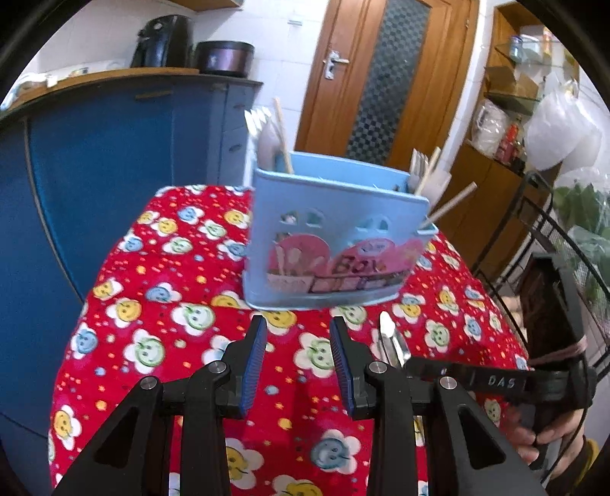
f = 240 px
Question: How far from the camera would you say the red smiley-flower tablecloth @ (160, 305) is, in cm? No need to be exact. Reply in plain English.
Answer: The red smiley-flower tablecloth @ (160, 305) sits 19 cm from the camera.

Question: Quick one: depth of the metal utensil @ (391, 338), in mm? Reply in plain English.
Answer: Measured from the camera, the metal utensil @ (391, 338) is 210 mm away.

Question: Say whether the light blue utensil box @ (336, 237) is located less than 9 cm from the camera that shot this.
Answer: No

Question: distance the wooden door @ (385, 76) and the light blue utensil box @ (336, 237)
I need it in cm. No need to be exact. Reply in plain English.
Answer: The distance separating the wooden door @ (385, 76) and the light blue utensil box @ (336, 237) is roughly 133 cm.

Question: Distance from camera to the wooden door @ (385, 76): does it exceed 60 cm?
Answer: Yes

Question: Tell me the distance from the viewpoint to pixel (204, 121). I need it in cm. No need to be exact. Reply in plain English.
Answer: Pixel (204, 121) lies at roughly 73 cm from the camera.

